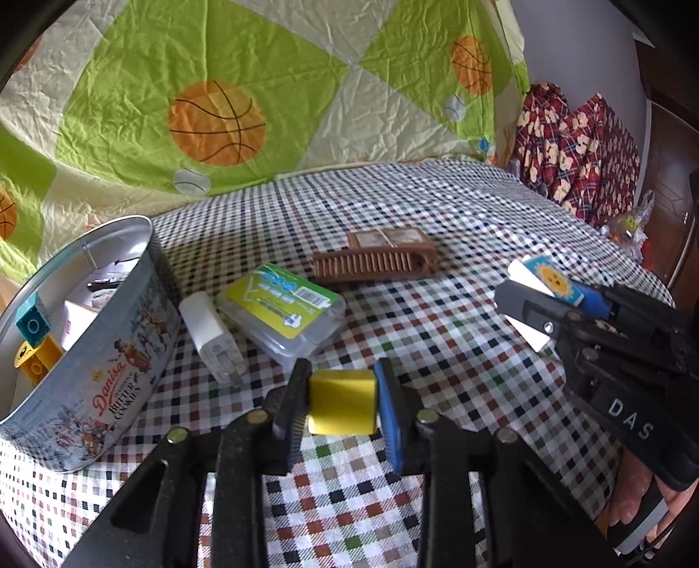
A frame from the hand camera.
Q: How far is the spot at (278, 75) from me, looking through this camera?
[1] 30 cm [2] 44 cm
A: 1
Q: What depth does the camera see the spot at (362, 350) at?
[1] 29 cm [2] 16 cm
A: 2
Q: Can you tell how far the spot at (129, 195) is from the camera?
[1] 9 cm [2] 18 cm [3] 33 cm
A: 3
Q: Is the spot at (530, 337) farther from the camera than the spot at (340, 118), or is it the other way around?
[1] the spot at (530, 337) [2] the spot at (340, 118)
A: 2
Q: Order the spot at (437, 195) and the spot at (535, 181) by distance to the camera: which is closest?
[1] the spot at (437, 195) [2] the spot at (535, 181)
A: 1
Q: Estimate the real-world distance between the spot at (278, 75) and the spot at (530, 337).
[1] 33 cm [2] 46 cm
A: 2
